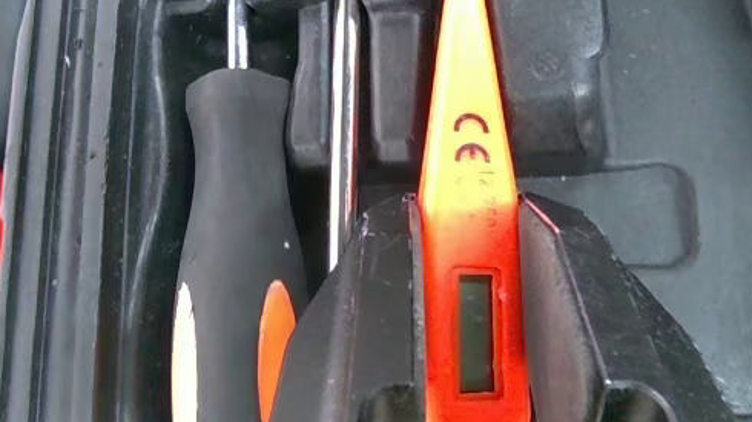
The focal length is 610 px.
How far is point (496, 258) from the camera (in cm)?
9.2
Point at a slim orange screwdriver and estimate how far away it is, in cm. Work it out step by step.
Position in the image: (476, 410)
Edges: (419, 205), (516, 205)
Size in pixels = 516 - 419 = 97 px
Actual size ≈ 1.5 cm
Depth = focal length × actual size / size in pixels = 610 × 1.5 / 97 = 9.4 cm
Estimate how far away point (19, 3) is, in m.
0.112
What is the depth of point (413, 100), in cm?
10.7
